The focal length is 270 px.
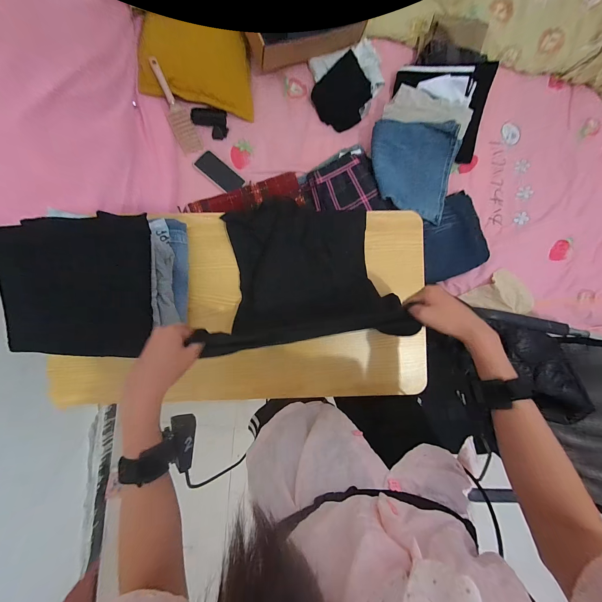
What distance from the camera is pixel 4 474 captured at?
30.34 inches

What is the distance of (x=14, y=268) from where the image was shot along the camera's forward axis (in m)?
0.422

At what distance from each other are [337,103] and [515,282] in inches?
32.20

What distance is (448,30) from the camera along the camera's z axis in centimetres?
83.9

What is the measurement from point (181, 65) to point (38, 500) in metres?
1.440

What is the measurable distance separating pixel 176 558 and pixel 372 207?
85.9 cm

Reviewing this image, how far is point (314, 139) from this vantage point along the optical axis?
0.903 meters

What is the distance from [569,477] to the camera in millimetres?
288

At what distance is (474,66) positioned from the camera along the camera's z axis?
2.621ft

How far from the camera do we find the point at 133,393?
1.089ft

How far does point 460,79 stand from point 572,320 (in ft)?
2.903

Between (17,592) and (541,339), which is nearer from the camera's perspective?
(541,339)

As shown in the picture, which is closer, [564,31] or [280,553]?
[280,553]

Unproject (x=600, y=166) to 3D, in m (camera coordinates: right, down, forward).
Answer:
(1.042, -0.466, 0.933)

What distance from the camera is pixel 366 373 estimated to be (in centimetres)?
57.7

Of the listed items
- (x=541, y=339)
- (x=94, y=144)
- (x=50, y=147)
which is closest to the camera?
(x=50, y=147)

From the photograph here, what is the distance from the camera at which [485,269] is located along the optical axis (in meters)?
0.893

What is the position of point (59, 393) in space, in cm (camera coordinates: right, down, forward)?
(-48.6, 18.6, 53.9)

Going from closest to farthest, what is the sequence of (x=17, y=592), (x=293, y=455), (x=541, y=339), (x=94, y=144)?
(x=293, y=455) < (x=94, y=144) < (x=541, y=339) < (x=17, y=592)

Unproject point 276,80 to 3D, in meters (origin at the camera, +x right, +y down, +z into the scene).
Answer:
(-0.081, -0.736, 0.897)

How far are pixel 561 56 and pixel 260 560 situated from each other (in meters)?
1.564

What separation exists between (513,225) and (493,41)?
0.616 meters

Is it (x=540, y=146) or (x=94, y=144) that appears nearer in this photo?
(x=94, y=144)
